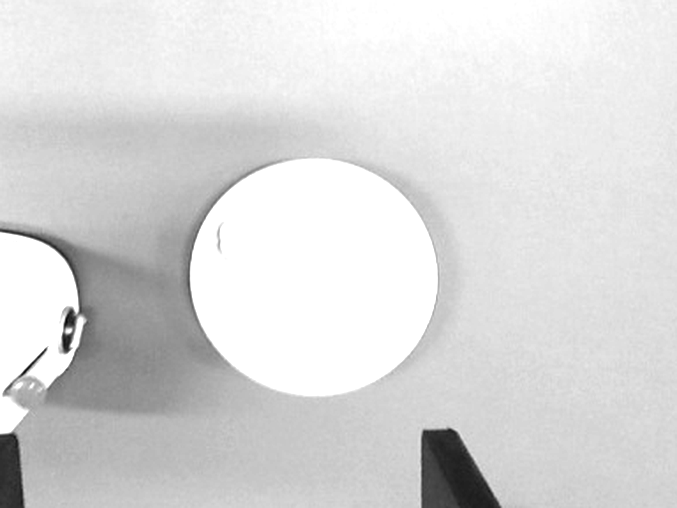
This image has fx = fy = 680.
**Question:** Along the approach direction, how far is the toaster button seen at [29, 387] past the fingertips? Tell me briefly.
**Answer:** 0.286 metres forward.

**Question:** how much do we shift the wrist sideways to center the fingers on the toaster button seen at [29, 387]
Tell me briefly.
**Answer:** Roughly 0.154 metres to the left.

